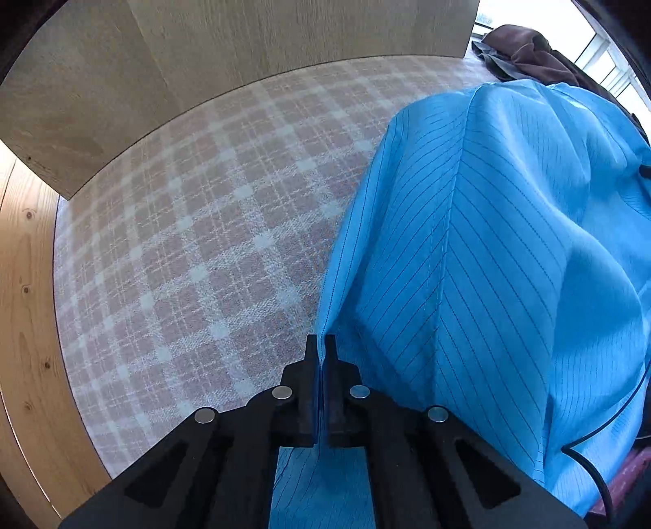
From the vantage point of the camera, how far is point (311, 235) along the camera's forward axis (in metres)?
0.15

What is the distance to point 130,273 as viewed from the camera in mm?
149

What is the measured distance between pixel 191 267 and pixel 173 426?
114 mm

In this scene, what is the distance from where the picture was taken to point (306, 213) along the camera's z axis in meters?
0.16

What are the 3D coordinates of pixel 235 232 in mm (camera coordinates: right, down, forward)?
(-57, -28, 155)

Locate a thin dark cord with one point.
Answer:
(601, 428)

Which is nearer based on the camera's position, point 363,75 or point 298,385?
point 298,385

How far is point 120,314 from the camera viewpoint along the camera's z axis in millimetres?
142

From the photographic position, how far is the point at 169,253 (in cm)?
15.2

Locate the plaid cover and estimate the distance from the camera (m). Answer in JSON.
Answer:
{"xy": [195, 227], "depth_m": 0.156}

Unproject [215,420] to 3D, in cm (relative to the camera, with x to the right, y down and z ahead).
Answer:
(-3.2, 4.3, 6.0)

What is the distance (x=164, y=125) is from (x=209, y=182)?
106mm

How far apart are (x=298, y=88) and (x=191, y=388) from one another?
25.6 centimetres

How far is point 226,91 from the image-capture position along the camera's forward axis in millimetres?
176

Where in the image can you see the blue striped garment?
(488,243)

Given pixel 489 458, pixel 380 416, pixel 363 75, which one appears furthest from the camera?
pixel 363 75

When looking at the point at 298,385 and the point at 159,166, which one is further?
the point at 159,166

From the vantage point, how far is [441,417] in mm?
61

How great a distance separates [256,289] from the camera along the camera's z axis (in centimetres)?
14.8

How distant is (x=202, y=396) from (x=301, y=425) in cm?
10.5
